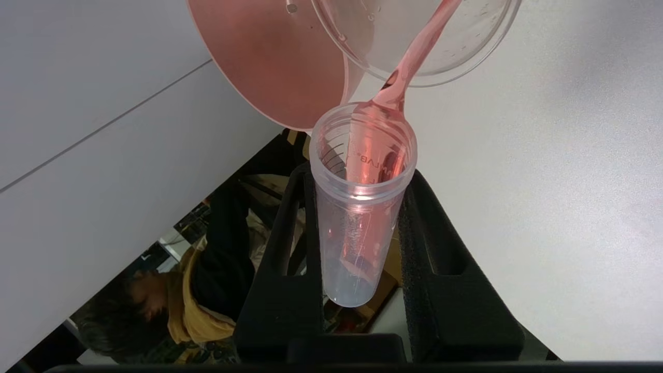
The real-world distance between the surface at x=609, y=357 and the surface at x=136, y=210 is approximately 24.8 inches.
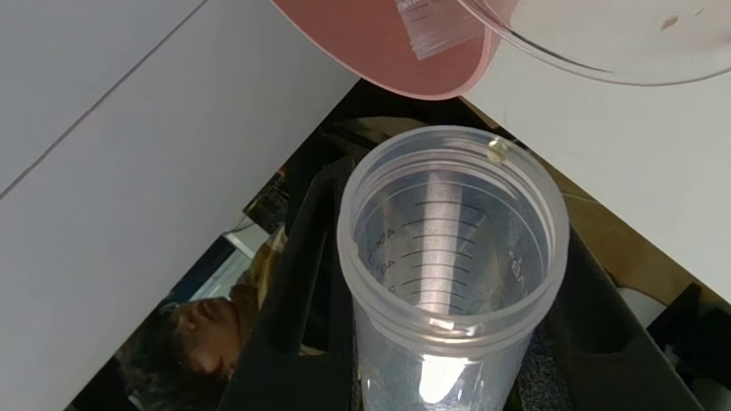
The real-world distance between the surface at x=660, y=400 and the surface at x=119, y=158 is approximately 17.3 inches.
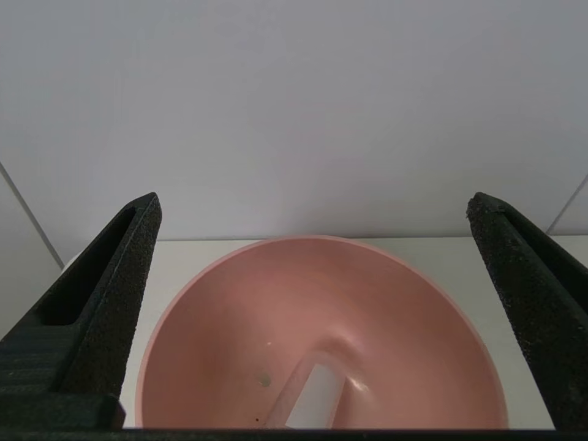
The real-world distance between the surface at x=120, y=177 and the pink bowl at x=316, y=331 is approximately 6.4 inches.
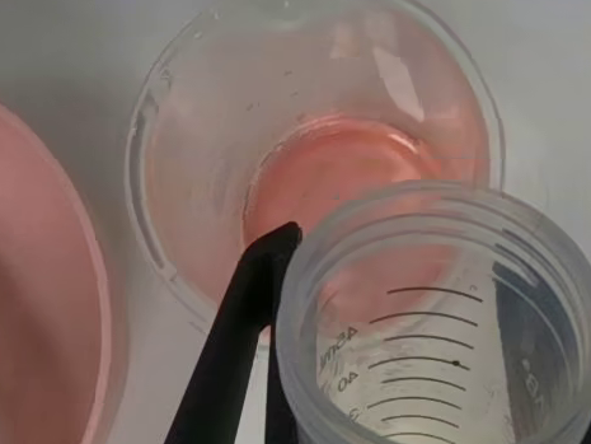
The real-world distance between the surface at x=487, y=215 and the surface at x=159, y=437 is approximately 8.3 inches.
